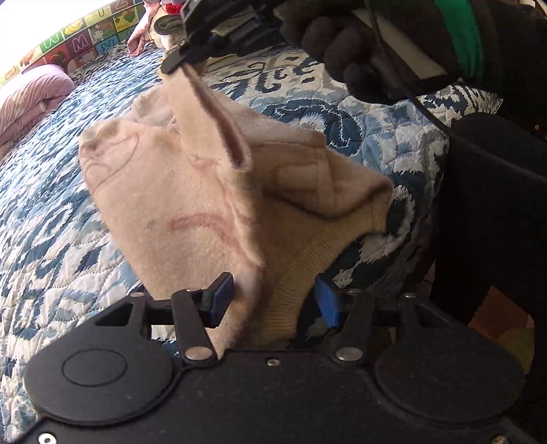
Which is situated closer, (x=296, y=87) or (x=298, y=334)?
(x=298, y=334)

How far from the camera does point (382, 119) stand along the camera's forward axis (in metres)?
0.295

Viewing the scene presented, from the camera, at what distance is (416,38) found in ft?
0.332

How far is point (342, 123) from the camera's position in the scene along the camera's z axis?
0.295 meters

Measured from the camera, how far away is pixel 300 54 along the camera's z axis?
1.562 ft

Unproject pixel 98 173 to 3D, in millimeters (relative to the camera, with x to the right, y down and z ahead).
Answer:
(-220, -59, 260)

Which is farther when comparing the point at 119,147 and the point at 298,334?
the point at 119,147

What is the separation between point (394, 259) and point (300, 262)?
104mm

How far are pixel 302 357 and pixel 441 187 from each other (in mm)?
319

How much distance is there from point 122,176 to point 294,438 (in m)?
0.287

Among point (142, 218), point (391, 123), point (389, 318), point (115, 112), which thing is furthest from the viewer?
point (115, 112)

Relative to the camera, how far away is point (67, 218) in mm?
250

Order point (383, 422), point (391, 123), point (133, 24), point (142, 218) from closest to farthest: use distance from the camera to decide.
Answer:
point (383, 422) → point (142, 218) → point (391, 123) → point (133, 24)

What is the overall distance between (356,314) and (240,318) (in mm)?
93

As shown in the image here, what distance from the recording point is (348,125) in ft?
0.956

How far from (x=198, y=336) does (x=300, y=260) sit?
12.9cm

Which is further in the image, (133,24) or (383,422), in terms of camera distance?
(133,24)

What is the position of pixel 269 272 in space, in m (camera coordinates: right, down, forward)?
(-0.004, 0.037, 0.179)

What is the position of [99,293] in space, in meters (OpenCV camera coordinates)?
(-0.160, 0.067, 0.186)

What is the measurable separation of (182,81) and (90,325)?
0.192 meters

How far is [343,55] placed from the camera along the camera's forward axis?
4.76 inches

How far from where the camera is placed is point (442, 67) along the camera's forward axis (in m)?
0.102

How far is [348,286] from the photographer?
19.7 centimetres
